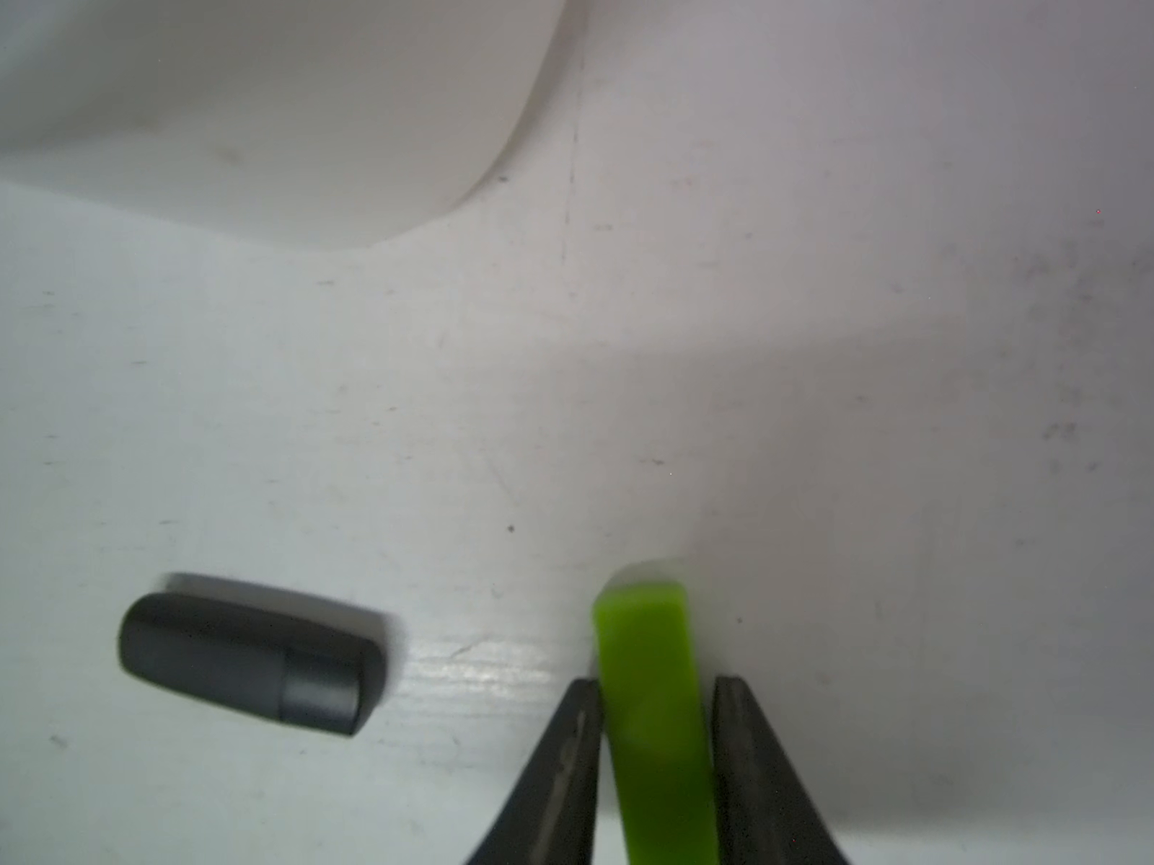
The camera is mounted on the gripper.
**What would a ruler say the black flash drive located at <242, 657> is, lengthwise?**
About 5.2 cm

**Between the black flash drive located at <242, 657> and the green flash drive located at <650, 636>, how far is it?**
About 7.9 cm

